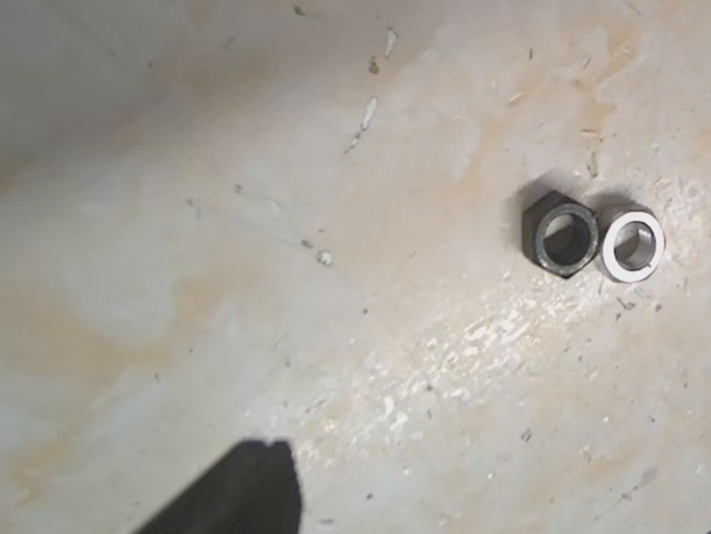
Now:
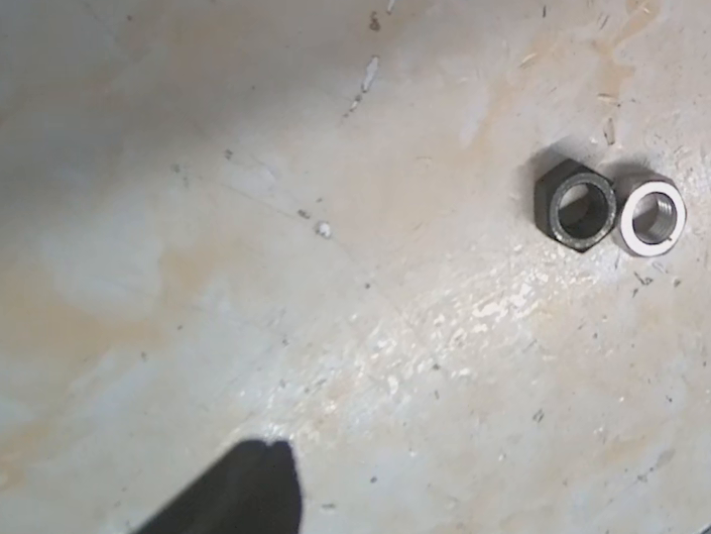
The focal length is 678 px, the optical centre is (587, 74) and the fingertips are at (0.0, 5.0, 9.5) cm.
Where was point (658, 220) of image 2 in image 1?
[638, 248]
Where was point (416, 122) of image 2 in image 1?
[411, 157]
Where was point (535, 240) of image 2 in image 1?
[522, 267]
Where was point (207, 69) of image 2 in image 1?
[220, 109]
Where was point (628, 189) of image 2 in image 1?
[610, 218]
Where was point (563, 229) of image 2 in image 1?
[548, 257]
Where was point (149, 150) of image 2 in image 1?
[166, 185]
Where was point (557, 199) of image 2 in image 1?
[542, 228]
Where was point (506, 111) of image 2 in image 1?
[495, 146]
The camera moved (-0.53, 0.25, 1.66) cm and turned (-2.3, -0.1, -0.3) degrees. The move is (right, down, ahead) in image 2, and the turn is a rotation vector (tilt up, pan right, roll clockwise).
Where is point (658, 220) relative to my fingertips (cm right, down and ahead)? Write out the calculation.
Same point in image 1: (638, 248)
Lens distortion: small
Corrected for the turn = (638, 248) rotated by (2.3, 0.1, 0.3) degrees = (638, 220)
Parallax in x = 638 - 658 = -20 px
Pixels from centre = 638 - 587 = 51 px
Depth = (focal length * move right - pixels from centre * move ahead) / parallax = (678 * (-0.53) - 51 * 1.66) / (-20) = (-359.34 - 84.66) / (-20) = -444 / (-20) = 22.2 cm
Right of the camera ~ 2.3 cm
Down from the camera ~ 4.4 cm
Offset = (right, down, depth) - fingertips = (2.3, 4.4, 22.2) - (0.0, 5.0, 9.5) = (2.3, -0.6, 12.7) cm
Between the fingers? no
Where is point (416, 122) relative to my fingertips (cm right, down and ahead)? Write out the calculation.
Same point in image 1: (411, 157)
Lens distortion: small
Corrected for the turn = (411, 157) rotated by (2.3, 0.1, 0.3) degrees = (413, 129)
Parallax in y = 129 - 122 = 7 px, too small to triangulate
Estimated depth ~ 19.9 cm
Right of the camera = (x - centre x) * depth / focal length = (416 - 587) * 19.9 / 678 = -5.0 cm
Down from the camera = (y - centre y) * depth / focal length = (122 - 74) * 19.9 / 678 = 1.4 cm
Offset = (right, down, depth) - fingertips = (-5.0, 1.4, 19.9) - (0.0, 5.0, 9.5) = (-5.0, -3.6, 10.4) cm
Between the fingers? no
